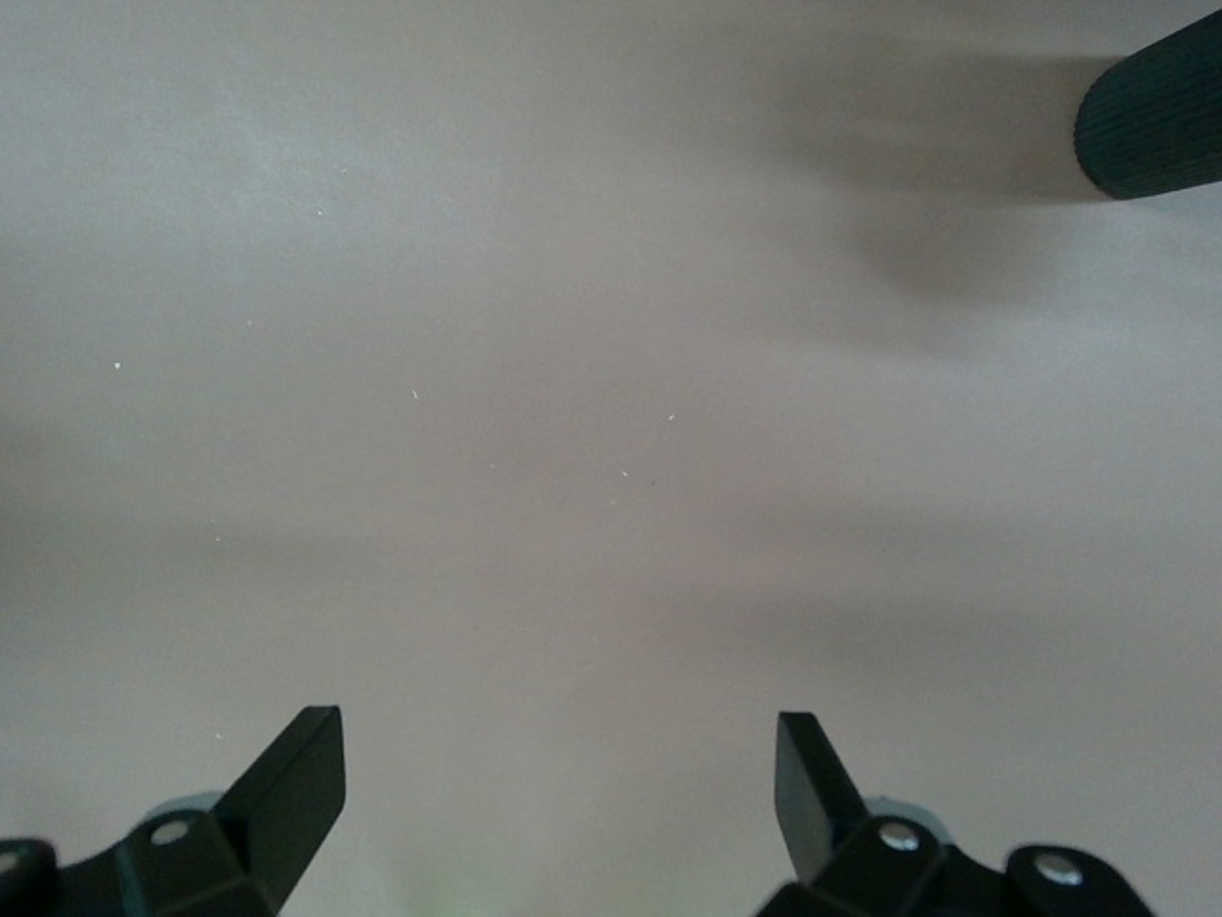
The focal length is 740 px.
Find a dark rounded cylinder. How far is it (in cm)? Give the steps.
Pixel: (1148, 132)
Edges: (1148, 48), (1148, 195)
Size in the image = 195 − 48 = 147 px
True size ≈ 8.9 cm
Depth = focal length × true size ÷ size in the image = 740 × 8.9 ÷ 147 = 44.8 cm
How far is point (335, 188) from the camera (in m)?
0.523
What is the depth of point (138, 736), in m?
0.602
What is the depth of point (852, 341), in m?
0.546
